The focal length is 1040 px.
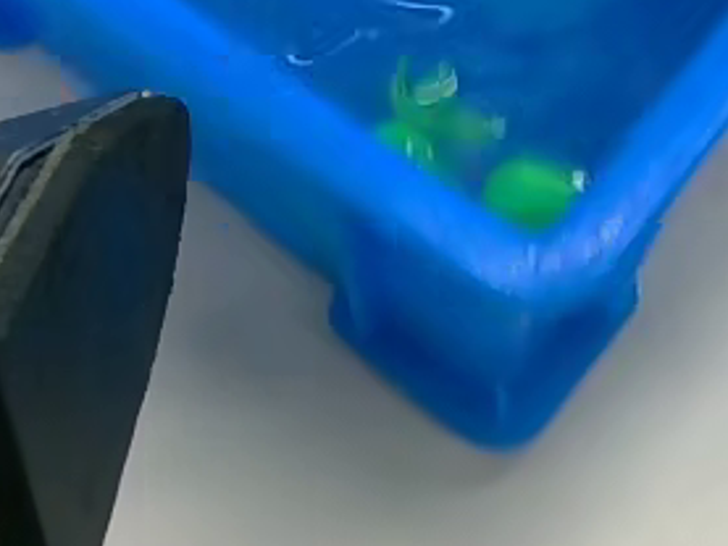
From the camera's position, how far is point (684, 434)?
197 mm

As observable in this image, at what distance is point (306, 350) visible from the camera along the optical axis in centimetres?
21.1

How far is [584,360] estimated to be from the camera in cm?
19.7

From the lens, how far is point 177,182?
0.328 feet

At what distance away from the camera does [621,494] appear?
194 millimetres

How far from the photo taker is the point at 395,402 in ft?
0.675

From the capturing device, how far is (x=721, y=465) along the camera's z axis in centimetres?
19.4

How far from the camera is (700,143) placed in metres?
0.137

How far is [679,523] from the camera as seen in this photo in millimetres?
191
